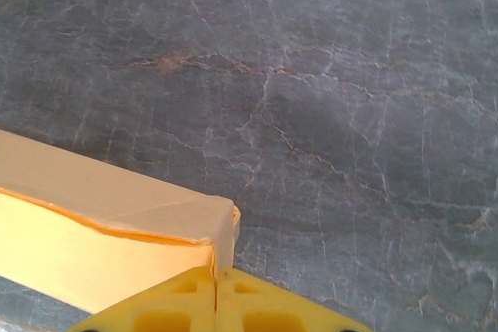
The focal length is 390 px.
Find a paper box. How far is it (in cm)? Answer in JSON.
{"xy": [88, 232], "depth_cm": 10.0}
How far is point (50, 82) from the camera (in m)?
0.25
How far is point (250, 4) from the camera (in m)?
0.25
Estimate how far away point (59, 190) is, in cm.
10.6
